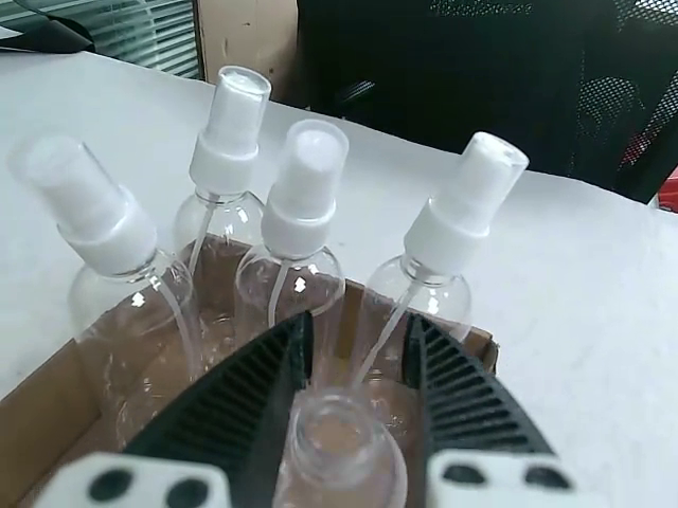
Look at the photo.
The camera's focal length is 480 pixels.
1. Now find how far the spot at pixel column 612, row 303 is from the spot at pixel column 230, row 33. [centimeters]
102.5
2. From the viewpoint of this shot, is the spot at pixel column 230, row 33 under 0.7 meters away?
no
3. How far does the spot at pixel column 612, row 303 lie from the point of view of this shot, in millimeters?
311
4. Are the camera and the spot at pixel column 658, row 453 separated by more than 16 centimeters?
yes
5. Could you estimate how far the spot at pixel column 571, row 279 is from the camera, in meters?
0.323
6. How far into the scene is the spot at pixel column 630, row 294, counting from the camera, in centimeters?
31.9
